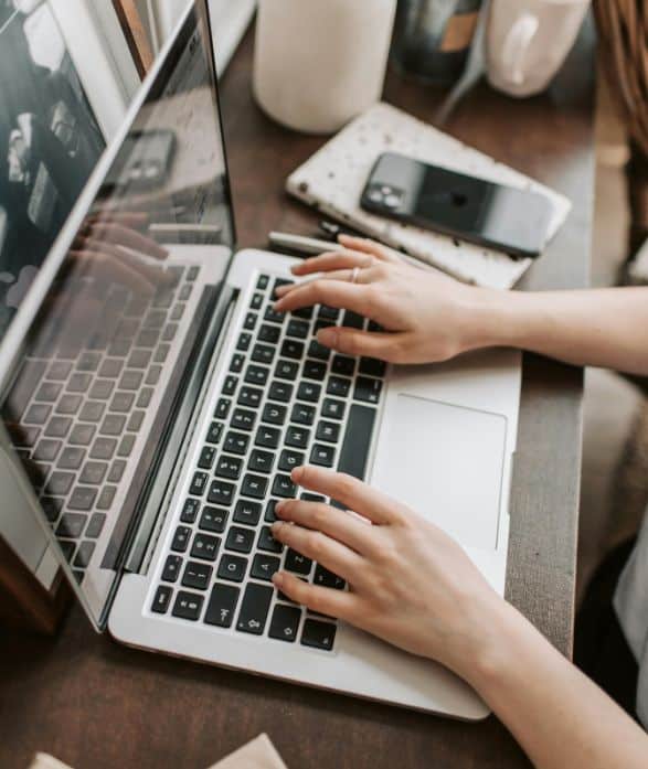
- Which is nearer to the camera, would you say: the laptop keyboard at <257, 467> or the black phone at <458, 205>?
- The laptop keyboard
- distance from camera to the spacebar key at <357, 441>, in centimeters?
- 75.1 centimeters
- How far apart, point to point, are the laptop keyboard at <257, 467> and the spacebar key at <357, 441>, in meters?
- 0.073 meters
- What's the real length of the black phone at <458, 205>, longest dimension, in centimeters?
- 14.8 centimeters
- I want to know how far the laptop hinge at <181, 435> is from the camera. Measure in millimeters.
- 736 millimeters
